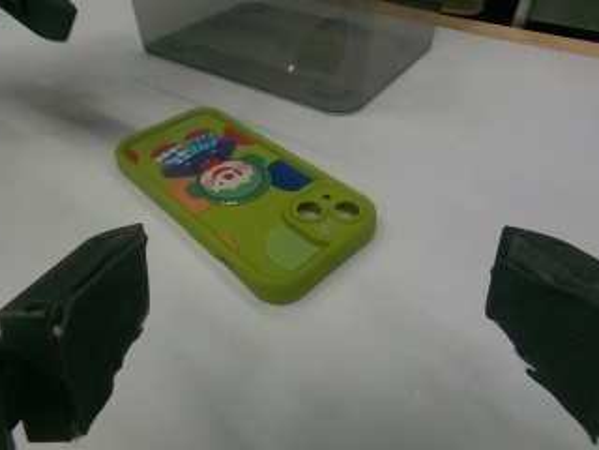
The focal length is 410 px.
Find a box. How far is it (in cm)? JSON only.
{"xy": [319, 51], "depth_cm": 26.1}
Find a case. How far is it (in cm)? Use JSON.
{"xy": [277, 220], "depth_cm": 19.8}
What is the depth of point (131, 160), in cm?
23.7
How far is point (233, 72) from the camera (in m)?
0.32
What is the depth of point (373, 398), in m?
0.15
